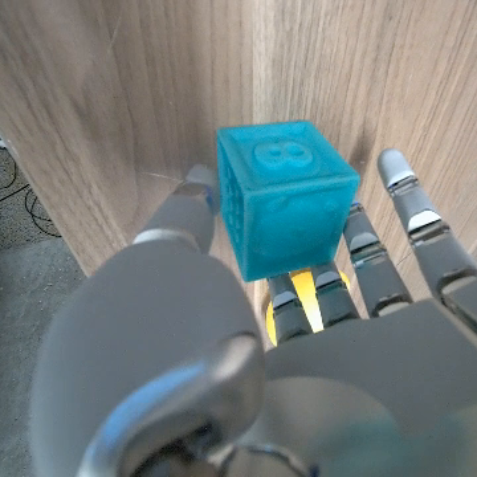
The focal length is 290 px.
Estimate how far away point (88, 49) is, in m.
0.113
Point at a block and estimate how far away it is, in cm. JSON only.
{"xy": [285, 196], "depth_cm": 12.7}
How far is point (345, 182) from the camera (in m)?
0.133
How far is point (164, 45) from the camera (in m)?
0.121
